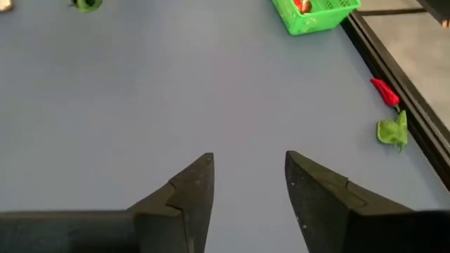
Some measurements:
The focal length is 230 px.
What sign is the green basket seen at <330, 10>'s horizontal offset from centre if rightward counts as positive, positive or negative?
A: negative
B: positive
B
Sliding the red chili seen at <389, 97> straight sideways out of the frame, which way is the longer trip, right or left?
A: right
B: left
B
